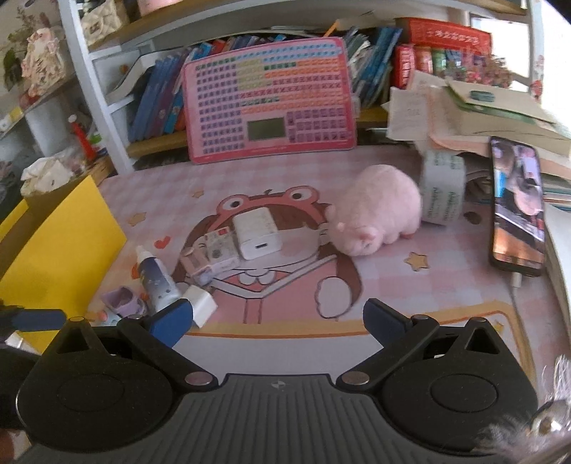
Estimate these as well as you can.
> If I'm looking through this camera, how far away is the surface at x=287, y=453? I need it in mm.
35 mm
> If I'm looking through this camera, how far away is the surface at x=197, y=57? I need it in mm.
447 mm
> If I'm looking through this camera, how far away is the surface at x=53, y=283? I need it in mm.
222 mm
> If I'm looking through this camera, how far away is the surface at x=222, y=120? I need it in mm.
463 mm
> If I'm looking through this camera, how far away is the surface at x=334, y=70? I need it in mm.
398 mm
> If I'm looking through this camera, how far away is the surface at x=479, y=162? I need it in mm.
257 mm
